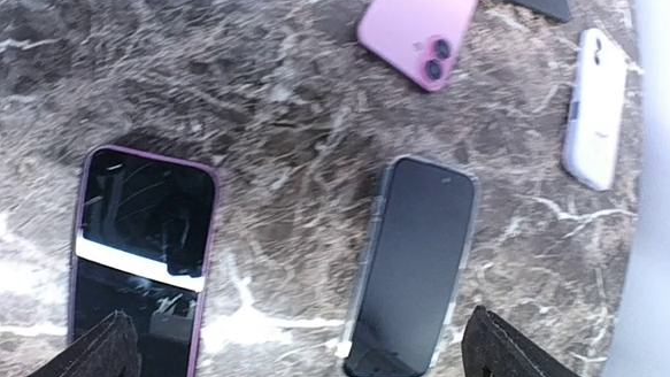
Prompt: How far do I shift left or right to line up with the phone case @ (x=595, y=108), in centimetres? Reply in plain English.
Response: The lateral offset of the phone case @ (x=595, y=108) from the gripper fingertips is 27.5 centimetres right.

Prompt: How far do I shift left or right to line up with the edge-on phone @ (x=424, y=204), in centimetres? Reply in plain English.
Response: The lateral offset of the edge-on phone @ (x=424, y=204) from the gripper fingertips is 7.7 centimetres right.

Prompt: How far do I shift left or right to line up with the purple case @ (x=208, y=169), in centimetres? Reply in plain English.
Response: The lateral offset of the purple case @ (x=208, y=169) from the gripper fingertips is 4.7 centimetres left.

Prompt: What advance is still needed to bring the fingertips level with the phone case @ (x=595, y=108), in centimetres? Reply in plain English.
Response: The approach depth from the fingertips to the phone case @ (x=595, y=108) is about 22.1 centimetres.

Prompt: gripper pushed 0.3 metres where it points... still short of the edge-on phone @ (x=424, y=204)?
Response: no

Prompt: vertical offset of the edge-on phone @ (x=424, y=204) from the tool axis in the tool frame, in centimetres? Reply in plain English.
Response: For the arm to point straight at the edge-on phone @ (x=424, y=204), its up/down shift in the tool frame is 5.0 centimetres down.

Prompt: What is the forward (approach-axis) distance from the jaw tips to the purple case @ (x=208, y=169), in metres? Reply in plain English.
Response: The approach-axis offset between the TCP and the purple case @ (x=208, y=169) is 0.105 metres.

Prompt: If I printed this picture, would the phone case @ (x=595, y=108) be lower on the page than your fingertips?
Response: No.

